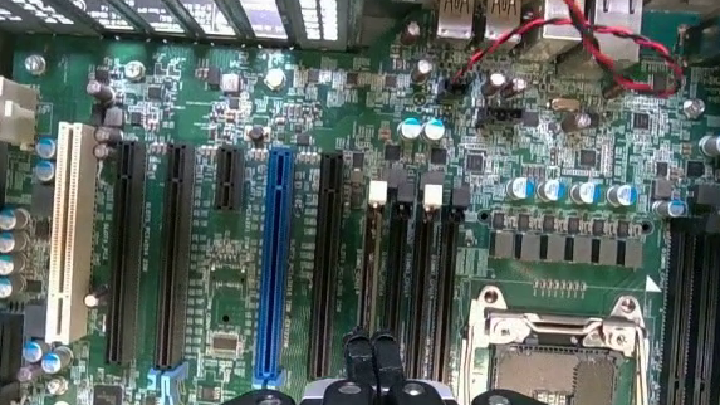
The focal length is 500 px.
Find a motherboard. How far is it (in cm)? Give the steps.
Pixel: (238, 205)
Endpoints: (26, 261), (668, 226)
Size in the image = √((668 − 26)² + (261 − 226)²) = 643 px
True size ≈ 26.6 cm
Distance = focal length × true size ÷ size in the image = 500 × 26.6 ÷ 643 = 20.7 cm
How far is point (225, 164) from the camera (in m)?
0.20
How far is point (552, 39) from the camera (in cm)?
17.5
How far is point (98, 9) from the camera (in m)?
0.18
